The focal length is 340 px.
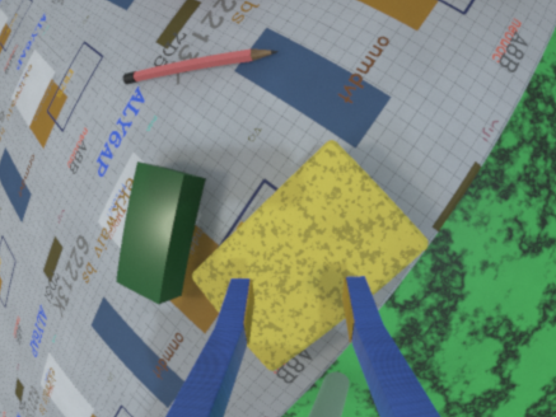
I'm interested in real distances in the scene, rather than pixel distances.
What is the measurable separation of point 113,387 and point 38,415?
185mm

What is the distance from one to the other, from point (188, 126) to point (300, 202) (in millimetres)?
95

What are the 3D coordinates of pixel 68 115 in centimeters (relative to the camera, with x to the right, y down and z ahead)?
(-18.1, -7.7, 24.3)

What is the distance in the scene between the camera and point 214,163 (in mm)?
196

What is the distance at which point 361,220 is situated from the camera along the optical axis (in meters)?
0.145

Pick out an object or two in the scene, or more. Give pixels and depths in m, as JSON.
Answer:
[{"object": "sponge", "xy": [311, 252], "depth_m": 0.152}, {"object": "block", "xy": [158, 232], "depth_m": 0.180}, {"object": "pencil", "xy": [196, 64], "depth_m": 0.193}]

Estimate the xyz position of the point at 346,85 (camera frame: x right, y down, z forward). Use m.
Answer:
(0.037, -0.067, 0.172)

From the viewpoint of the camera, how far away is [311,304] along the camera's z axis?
0.152 metres

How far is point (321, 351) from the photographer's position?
176 mm

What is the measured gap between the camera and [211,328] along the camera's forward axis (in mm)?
197

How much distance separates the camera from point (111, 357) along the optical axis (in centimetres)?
22.6

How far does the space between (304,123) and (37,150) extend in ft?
0.830

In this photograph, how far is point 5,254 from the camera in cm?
27.9

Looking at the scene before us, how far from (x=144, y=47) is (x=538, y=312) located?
1215mm

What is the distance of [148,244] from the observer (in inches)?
7.18
